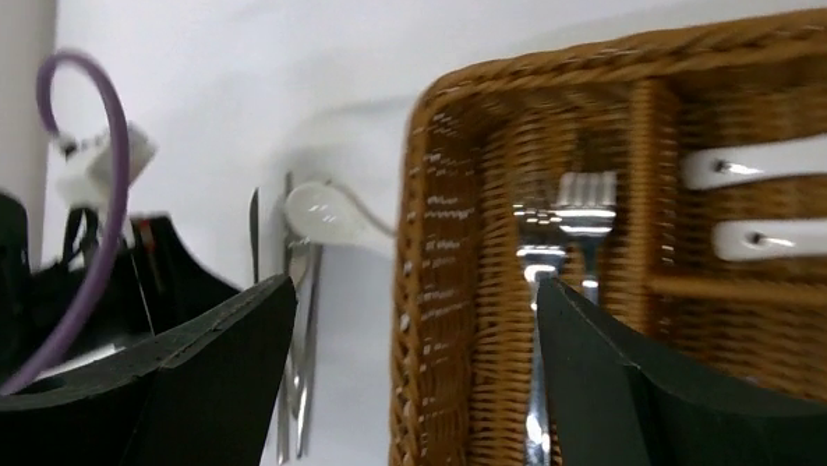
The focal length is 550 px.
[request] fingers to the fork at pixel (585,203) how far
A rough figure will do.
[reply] 16 cm, roughly.
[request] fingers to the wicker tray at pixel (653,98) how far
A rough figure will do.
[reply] 14 cm, roughly.
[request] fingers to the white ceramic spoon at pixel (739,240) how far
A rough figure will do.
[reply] 17 cm, roughly.
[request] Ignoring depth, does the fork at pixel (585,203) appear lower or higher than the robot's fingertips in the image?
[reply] In the image, the fork at pixel (585,203) appears higher than the robot's fingertips.
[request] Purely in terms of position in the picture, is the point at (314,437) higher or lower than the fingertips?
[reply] The point at (314,437) is lower in the picture.
